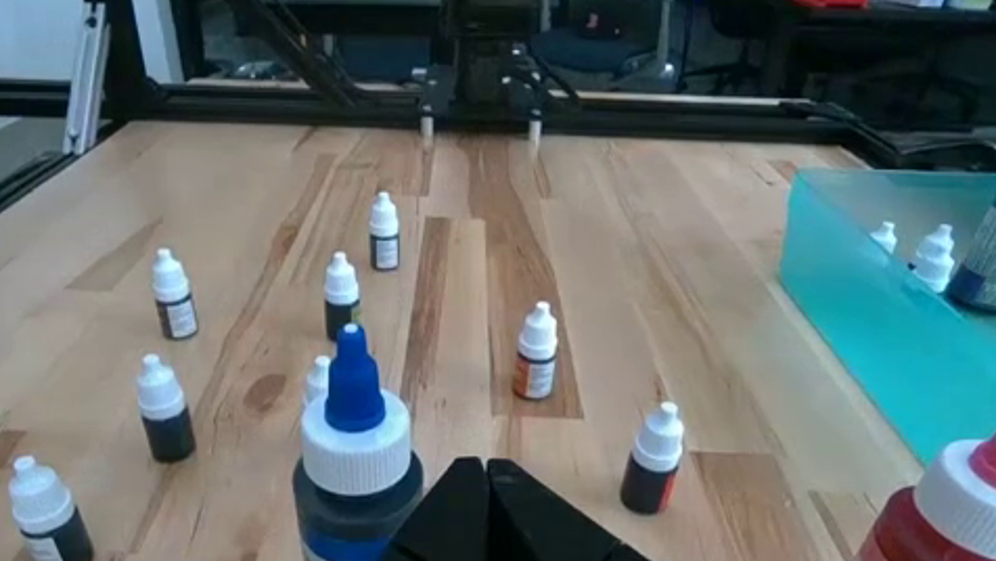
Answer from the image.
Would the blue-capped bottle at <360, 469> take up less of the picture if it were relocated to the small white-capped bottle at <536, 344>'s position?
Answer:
Yes.
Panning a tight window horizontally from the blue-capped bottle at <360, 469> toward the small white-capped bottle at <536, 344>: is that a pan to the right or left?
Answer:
Right.
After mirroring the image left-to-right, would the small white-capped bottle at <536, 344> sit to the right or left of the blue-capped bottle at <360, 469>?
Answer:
Left.
